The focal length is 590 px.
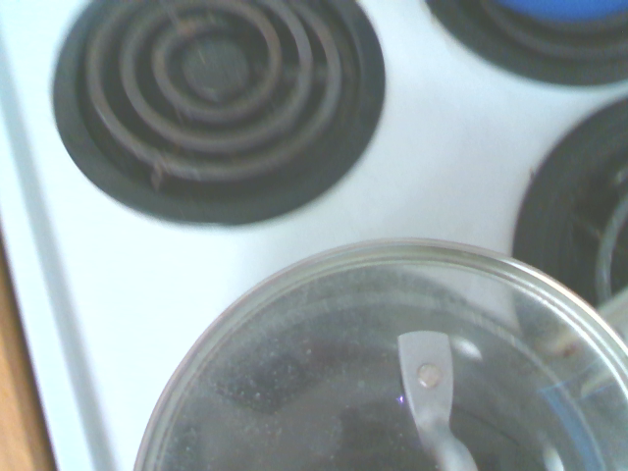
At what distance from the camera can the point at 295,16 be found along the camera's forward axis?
1.131 ft

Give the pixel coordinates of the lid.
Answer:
[392,373]

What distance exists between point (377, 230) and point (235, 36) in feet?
0.451

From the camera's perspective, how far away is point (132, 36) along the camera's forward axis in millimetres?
335

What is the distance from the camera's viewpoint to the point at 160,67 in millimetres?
332

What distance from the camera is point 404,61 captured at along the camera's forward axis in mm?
351

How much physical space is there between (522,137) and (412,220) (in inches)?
3.25

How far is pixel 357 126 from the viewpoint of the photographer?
13.24 inches

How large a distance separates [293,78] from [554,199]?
16.0 cm

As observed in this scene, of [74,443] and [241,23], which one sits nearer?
[74,443]

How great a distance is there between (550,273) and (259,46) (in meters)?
0.204

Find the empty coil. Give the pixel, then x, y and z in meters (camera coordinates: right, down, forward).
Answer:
(217, 98), at (-0.054, -0.073, 0.332)

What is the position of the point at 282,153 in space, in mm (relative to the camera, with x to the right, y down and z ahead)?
(-18, -42, 326)

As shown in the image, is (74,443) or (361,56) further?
(361,56)

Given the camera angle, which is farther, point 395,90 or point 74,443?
point 395,90

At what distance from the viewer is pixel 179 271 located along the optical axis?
312 mm

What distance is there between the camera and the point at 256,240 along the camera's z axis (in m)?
0.319

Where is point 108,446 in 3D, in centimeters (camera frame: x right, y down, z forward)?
(-10.0, 10.5, 28.9)

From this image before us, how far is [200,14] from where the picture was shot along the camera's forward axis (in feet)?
1.123
